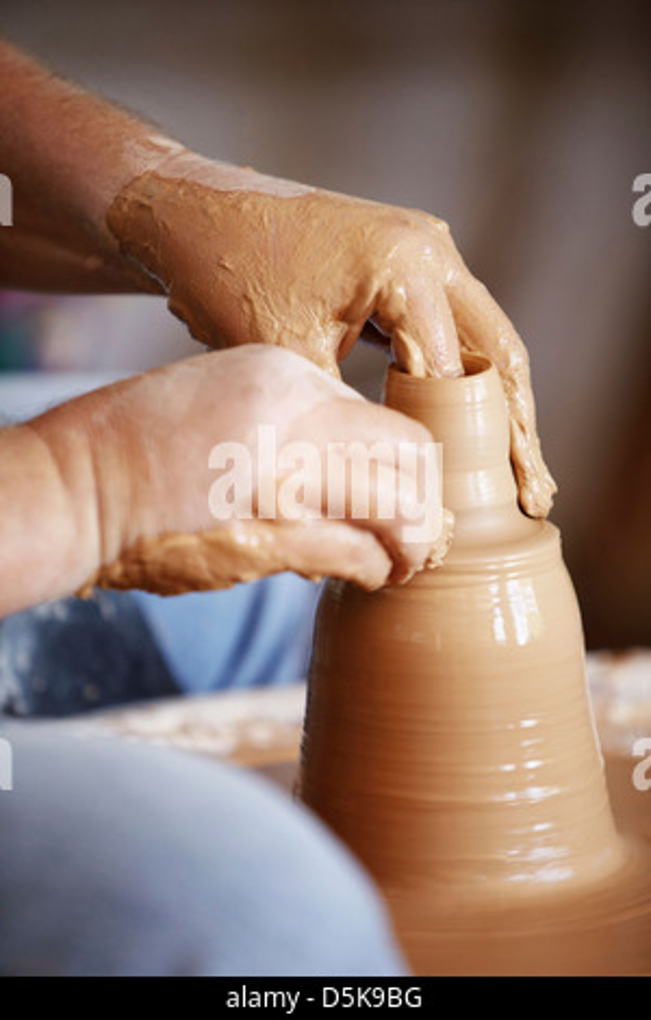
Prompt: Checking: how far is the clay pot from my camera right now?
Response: 635 mm

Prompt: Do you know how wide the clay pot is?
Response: 88 mm

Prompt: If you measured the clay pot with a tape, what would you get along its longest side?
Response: 195 mm

